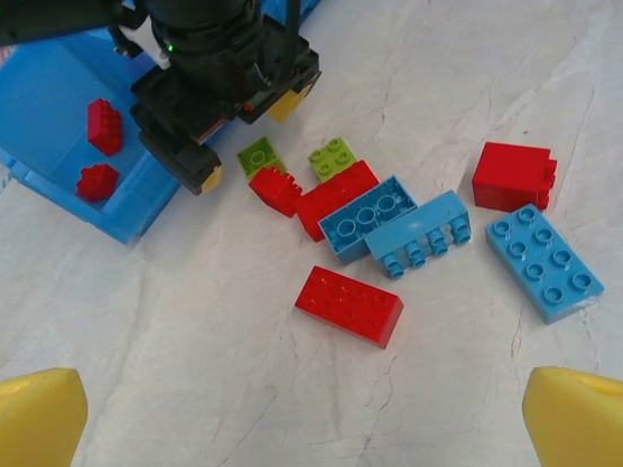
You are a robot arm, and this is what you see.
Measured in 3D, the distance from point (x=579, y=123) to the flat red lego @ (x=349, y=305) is 8 in.
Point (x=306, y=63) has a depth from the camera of 12 in.
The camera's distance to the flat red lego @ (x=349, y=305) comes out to 11 in.
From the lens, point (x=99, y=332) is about 15 in away.
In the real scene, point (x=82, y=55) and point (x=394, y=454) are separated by 19 in, point to point.
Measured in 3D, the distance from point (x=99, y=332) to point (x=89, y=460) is 4 in.
